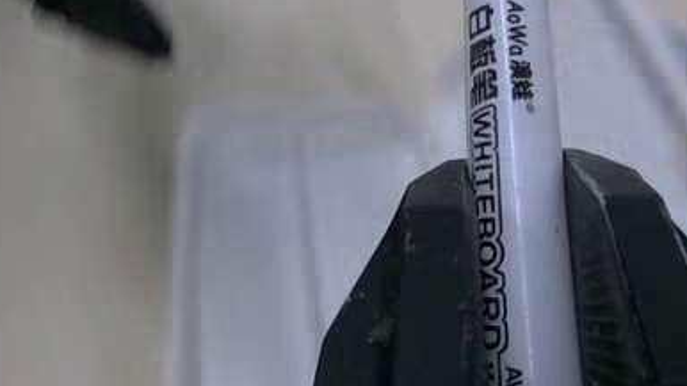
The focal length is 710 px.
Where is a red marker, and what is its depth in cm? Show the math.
Position in the image: (502, 80)
Edge pixels: (472, 181), (563, 175)
Size in pixels = √((563 − 472)² + (181 − 175)²) = 91 px
Real size ≈ 1.2 cm
Distance = focal length × real size / size in pixels = 710 × 1.2 / 91 = 9.4 cm
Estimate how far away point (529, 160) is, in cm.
9.2
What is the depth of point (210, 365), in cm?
21.6
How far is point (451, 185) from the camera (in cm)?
8.4
